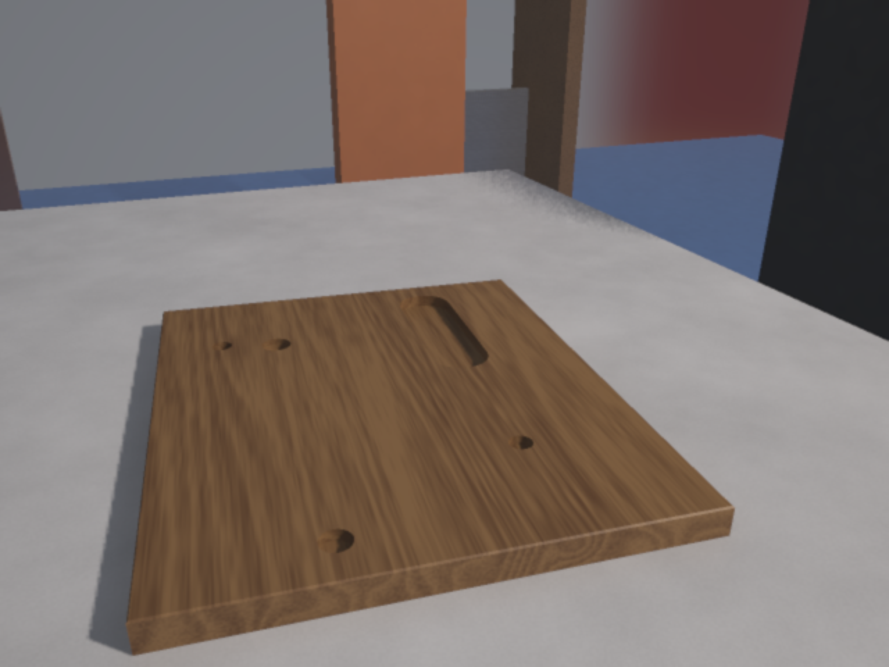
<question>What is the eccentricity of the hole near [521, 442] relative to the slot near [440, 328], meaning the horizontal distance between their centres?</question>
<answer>8.8cm.</answer>
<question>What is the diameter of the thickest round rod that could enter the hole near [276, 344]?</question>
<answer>1.1cm.</answer>
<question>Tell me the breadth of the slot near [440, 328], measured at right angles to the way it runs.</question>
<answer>2.1cm.</answer>
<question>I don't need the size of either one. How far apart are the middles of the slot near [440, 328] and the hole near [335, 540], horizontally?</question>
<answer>13.2cm.</answer>
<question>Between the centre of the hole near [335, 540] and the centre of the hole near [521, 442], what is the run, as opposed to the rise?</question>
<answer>6.7cm.</answer>
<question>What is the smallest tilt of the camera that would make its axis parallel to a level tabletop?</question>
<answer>24°.</answer>
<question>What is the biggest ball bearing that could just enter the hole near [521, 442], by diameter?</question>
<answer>0.8cm.</answer>
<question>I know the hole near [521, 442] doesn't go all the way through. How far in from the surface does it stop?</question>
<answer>0.3cm.</answer>
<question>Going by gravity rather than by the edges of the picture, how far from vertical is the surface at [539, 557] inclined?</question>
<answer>0°.</answer>
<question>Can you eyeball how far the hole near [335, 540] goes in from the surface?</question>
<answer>0.4cm.</answer>
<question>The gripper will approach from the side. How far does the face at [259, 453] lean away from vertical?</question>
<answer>90°.</answer>
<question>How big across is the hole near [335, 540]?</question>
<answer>0.9cm.</answer>
